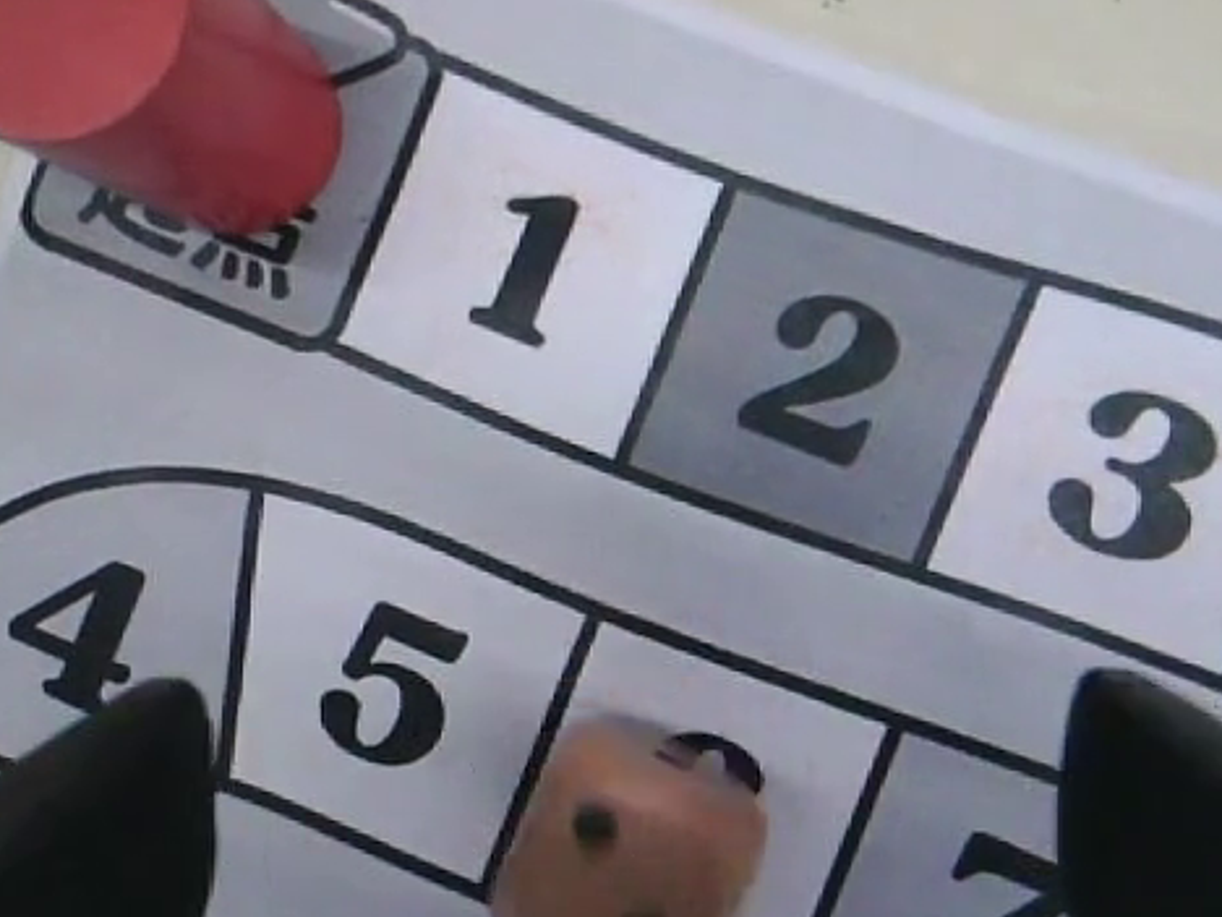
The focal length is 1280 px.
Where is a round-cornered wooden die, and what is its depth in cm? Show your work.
Pixel: (630, 866)
Edge pixels: (520, 820), (738, 915)
Span in pixels = √((738 − 520)² + (915 − 820)²) = 238 px
Actual span ≈ 3.1 cm
Distance = focal length × actual span / span in pixels = 1280 × 3.1 / 238 = 16.7 cm
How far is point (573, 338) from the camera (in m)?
0.192
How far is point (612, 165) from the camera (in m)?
0.192
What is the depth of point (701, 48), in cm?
19.1
